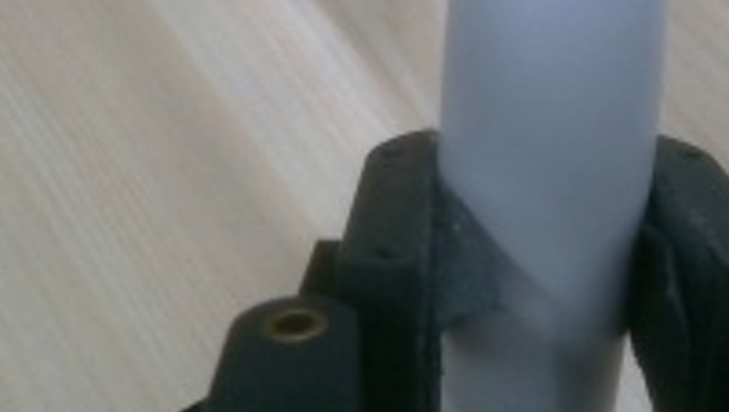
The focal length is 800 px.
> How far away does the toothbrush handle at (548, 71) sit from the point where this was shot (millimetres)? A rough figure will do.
75
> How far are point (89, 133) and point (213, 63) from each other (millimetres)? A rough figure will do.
39
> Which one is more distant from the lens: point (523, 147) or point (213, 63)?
point (213, 63)
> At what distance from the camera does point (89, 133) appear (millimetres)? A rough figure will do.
229
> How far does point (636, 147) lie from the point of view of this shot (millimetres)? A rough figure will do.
81
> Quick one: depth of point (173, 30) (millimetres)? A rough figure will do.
238
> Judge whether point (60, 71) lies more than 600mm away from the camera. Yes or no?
No
